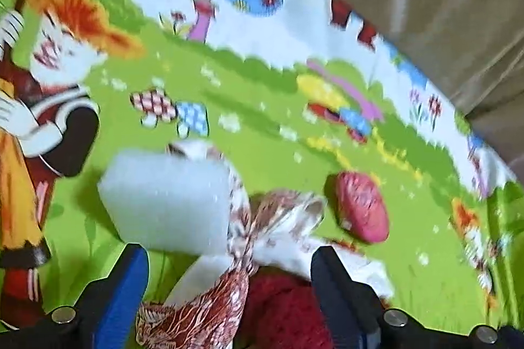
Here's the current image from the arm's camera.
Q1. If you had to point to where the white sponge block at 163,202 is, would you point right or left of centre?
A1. left

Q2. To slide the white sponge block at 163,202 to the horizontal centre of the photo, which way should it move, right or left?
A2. right

